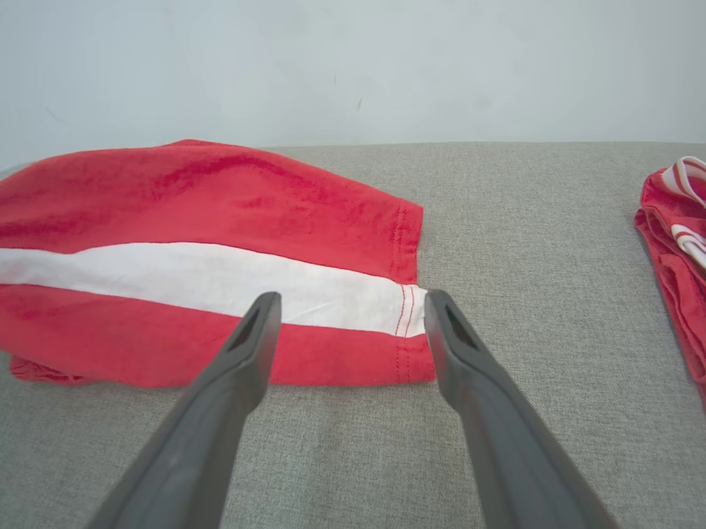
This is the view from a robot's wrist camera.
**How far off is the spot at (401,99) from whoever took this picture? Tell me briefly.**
From where the picture was taken, the spot at (401,99) is about 54.6 cm away.

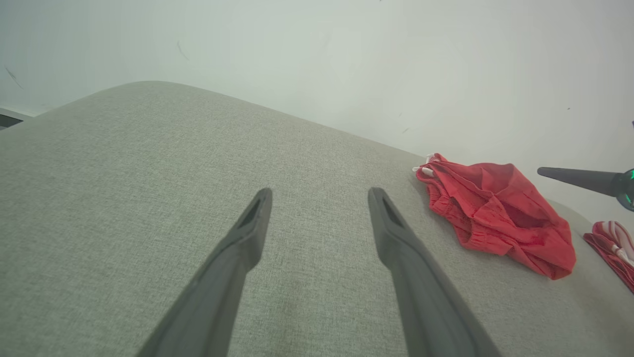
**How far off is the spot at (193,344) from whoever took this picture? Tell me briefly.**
From where the picture was taken, the spot at (193,344) is about 5.3 cm away.

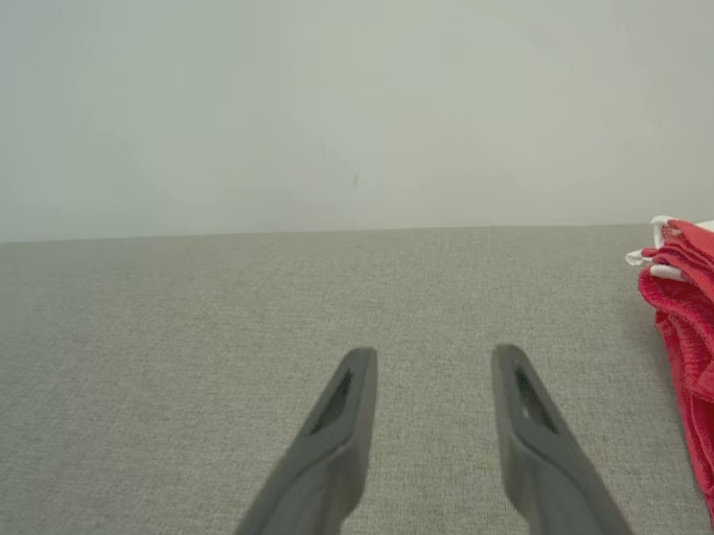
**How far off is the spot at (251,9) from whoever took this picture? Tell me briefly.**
From where the picture was taken, the spot at (251,9) is about 59.2 cm away.

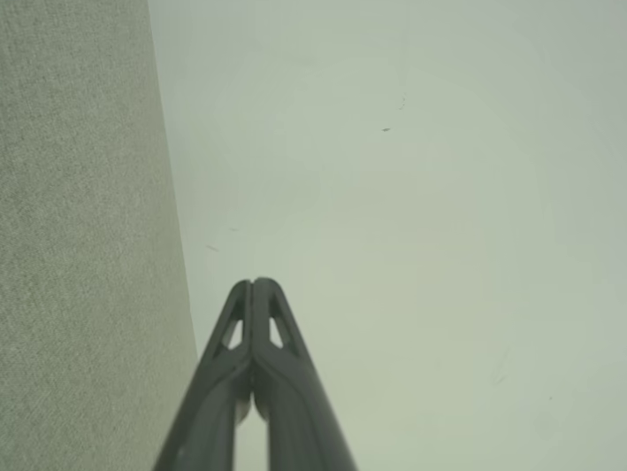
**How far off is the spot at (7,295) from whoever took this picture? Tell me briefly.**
From where the picture was taken, the spot at (7,295) is about 17.8 cm away.

